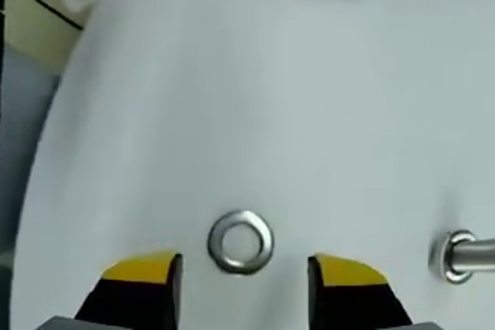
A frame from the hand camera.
1. Let's figure out how wide the small washer located at (241,218) is. Roughly is fine. Tell me briefly.
Close to 4 cm.
